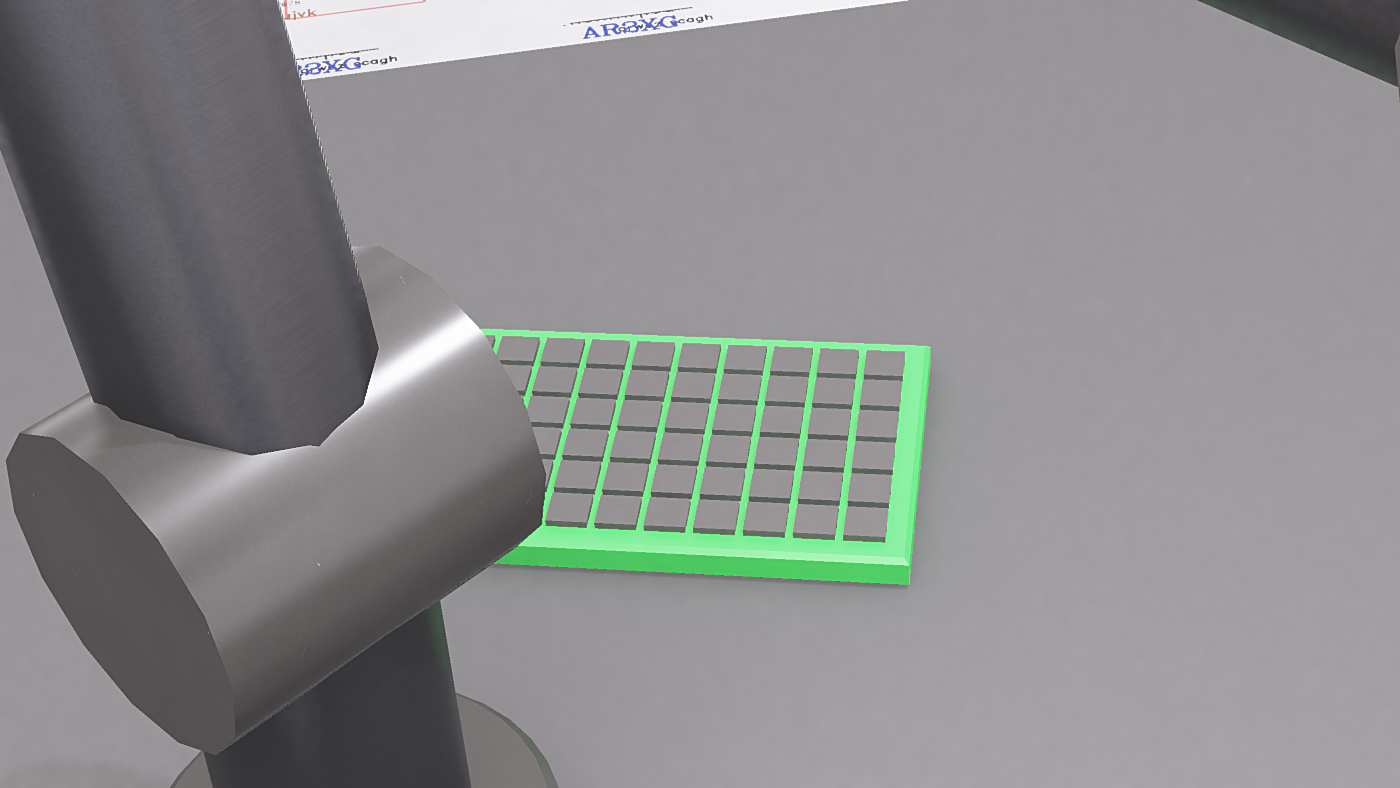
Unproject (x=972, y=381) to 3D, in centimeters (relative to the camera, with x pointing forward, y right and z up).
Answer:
(104.9, 11.2, 0.5)

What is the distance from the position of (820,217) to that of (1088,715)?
0.318 m

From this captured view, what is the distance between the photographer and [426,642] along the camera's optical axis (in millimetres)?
762

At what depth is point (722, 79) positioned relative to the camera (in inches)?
48.58

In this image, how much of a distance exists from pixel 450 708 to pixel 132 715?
18.6 centimetres

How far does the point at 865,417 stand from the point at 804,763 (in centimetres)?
16.9

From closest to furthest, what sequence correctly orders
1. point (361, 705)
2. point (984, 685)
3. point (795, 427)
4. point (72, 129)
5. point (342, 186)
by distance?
point (72, 129)
point (361, 705)
point (984, 685)
point (795, 427)
point (342, 186)

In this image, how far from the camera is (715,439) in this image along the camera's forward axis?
1.004 metres

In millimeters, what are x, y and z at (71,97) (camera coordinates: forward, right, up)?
(631, -156, 73)

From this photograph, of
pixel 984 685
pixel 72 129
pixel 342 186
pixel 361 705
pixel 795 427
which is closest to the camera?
pixel 72 129

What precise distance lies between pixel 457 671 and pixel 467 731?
0.073 meters

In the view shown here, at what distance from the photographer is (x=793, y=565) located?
0.958 m

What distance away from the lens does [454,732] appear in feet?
2.634

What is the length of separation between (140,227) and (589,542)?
0.346 metres

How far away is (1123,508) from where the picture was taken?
0.985m

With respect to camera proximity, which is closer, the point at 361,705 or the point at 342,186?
the point at 361,705

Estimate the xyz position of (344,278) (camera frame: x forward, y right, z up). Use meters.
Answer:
(0.695, -0.097, 0.031)

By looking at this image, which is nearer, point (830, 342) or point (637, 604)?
point (637, 604)

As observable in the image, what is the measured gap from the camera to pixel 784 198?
1.155 m

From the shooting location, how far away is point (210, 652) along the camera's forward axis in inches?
26.83

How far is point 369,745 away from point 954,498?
1.028 ft

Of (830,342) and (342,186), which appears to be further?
(342,186)

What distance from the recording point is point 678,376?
1035 mm
